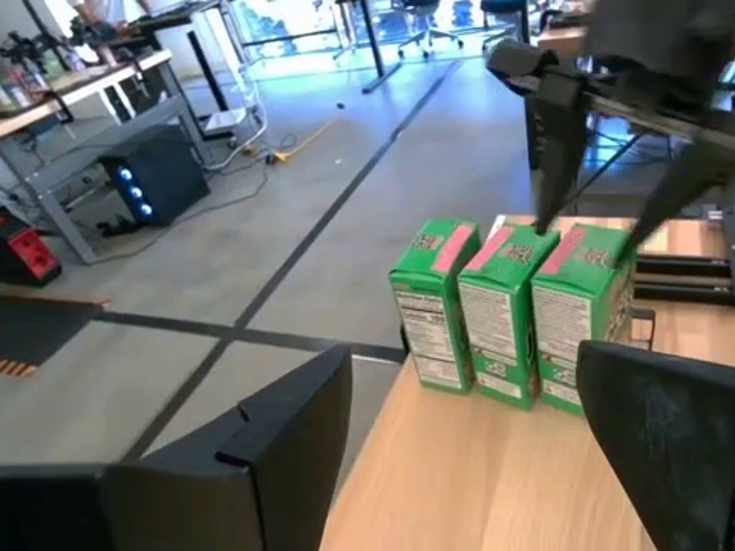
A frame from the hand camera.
What left-right shift would put the TCP in line with the green cereal box at (581,290)? Answer: Right: 86 mm.
Question for the scene: gripper goes 80 mm ahead in its facing direction — is the green cereal box at (581,290) still beyond it? Answer: Yes.
